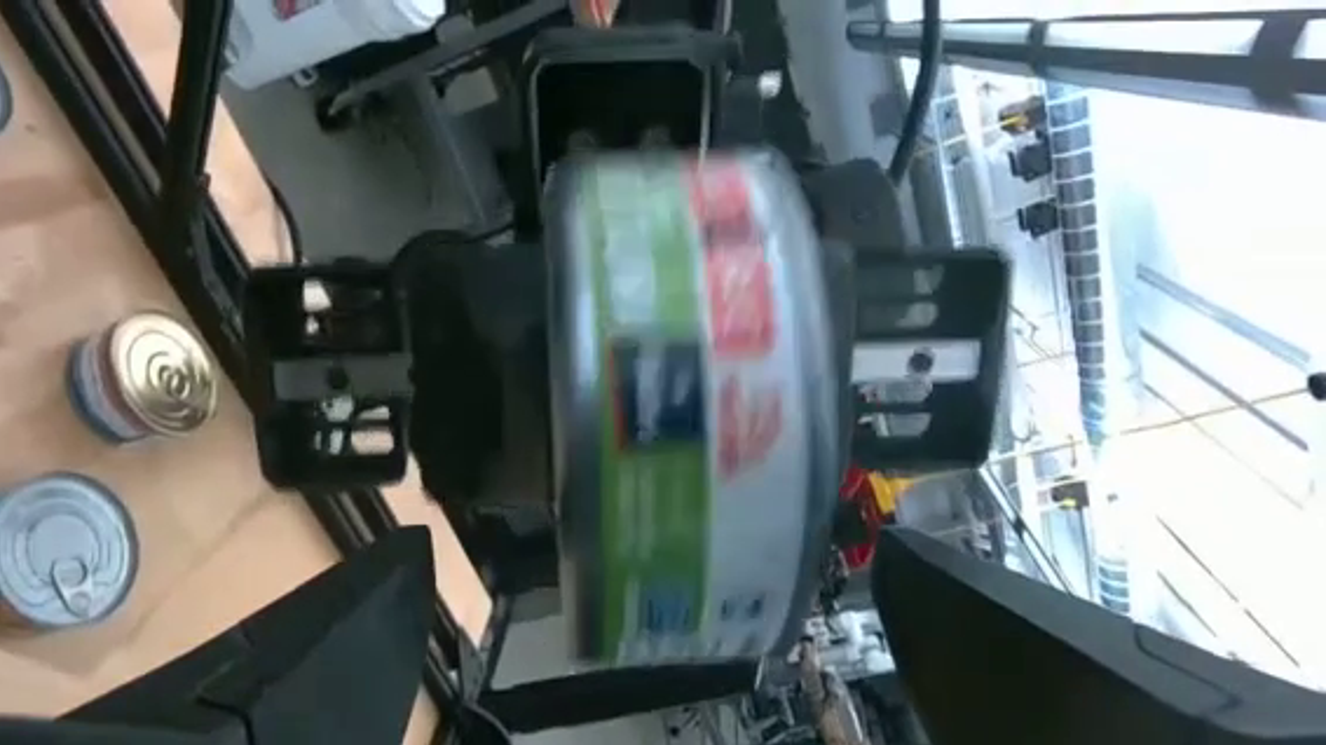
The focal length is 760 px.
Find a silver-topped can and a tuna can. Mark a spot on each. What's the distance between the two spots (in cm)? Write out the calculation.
Silver-topped can: at (141, 383), depth ≈ 46.6 cm
Tuna can: at (43, 542), depth ≈ 38.9 cm
Gap in the image plane ≈ 8.7 cm
Depth gap = 46.6 - 38.9 = 7.7 cm
Distance = sqrt(gap in the image plane^2 + depth gap^2) = sqrt(8.7^2 + 7.7^2) = 11.6 cm
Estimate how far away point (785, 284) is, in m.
0.102
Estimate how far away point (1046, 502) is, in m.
4.564
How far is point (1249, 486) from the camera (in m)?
3.073
